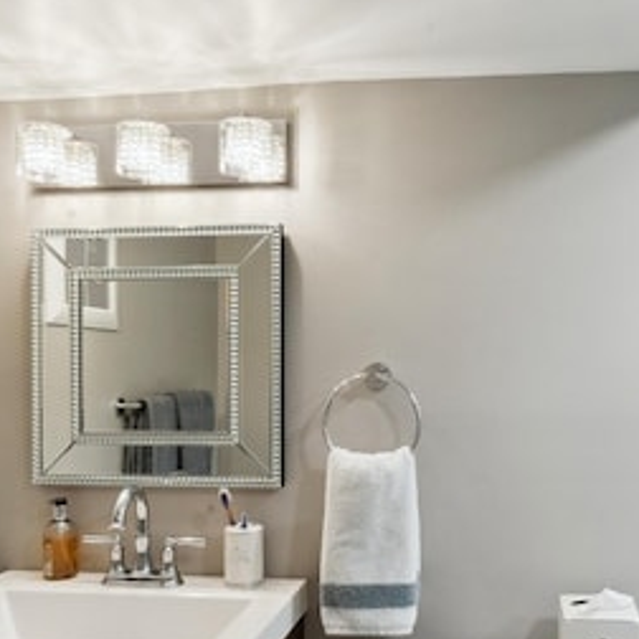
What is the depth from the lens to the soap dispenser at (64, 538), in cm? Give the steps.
Edge pixels: (61, 495), (61, 580)
Physical size parallel to the image plane ~ 17.3 cm
Size in the image = 580 - 495 = 85 px
Focal length ~ 790 px
Depth = focal length * physical size / size in the image = 790 * 17.3 / 85 = 160.8 cm
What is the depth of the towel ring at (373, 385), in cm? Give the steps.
Edge pixels: (320, 416), (421, 416)
Physical size parallel to the image plane ~ 20.8 cm
Size in the image = 421 - 320 = 101 px
Depth = focal length * physical size / size in the image = 790 * 20.8 / 101 = 162.7 cm
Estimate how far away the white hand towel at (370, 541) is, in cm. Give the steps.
Edge pixels: (367, 452), (367, 636)
Physical size parallel to the image plane ~ 34.5 cm
Size in the image = 636 - 452 = 184 px
Depth = focal length * physical size / size in the image = 790 * 34.5 / 184 = 148.1 cm
